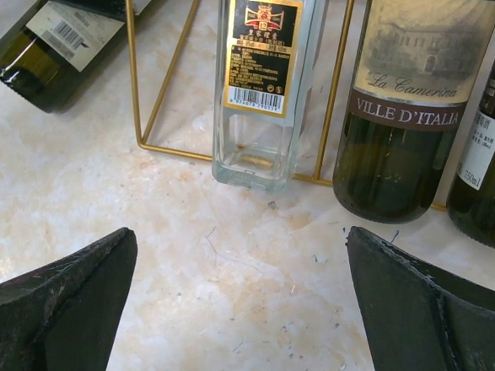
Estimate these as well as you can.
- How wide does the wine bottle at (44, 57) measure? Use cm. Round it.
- 10 centimetres
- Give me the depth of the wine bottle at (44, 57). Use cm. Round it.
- 33 centimetres
